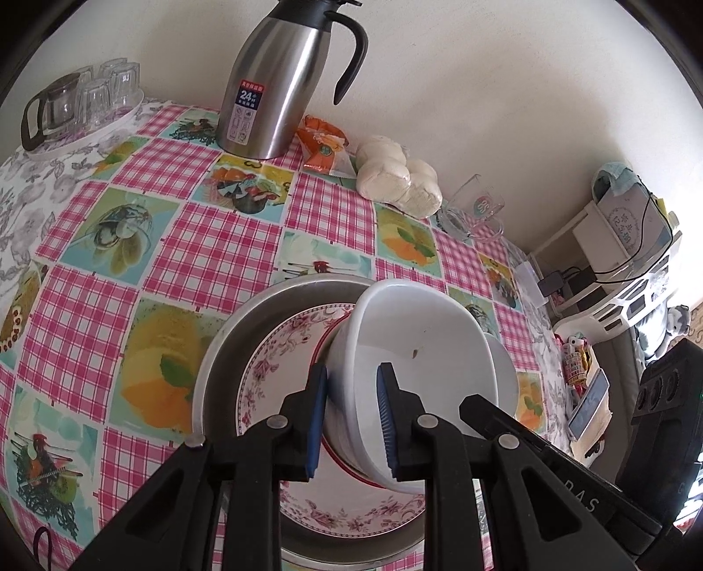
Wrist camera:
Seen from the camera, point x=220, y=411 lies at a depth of 14 cm.
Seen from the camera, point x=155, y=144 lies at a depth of 27 cm.
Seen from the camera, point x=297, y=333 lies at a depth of 20 cm.
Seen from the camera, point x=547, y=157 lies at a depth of 45 cm.
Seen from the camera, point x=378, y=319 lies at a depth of 16 cm.
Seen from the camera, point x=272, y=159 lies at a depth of 36 cm.
